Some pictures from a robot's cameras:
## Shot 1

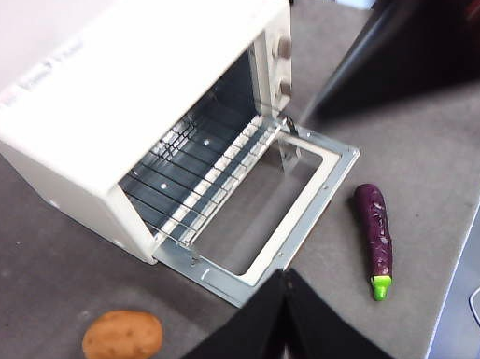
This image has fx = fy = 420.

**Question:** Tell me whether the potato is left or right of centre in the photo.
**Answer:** left

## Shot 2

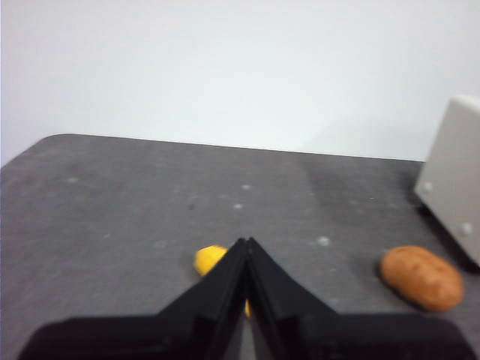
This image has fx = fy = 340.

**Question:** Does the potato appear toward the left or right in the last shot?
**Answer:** right

